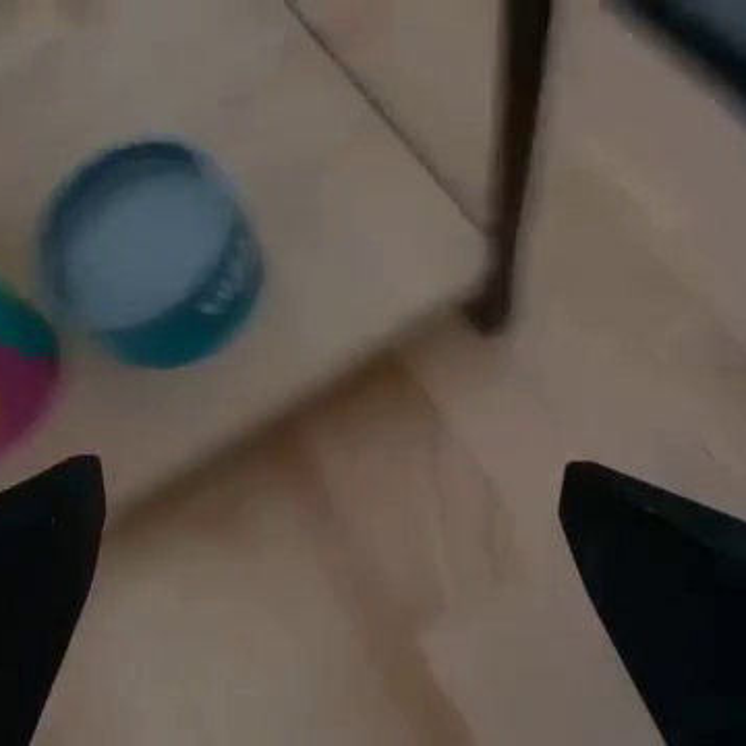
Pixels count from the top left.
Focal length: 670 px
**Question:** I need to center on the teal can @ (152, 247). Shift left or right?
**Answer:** left

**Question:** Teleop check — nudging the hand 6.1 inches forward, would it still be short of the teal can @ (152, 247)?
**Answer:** no

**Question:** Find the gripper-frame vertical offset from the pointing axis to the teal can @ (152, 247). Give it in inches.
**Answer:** up: 1.0 inches

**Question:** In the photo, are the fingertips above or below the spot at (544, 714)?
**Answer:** above

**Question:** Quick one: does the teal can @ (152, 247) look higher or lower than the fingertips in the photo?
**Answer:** higher

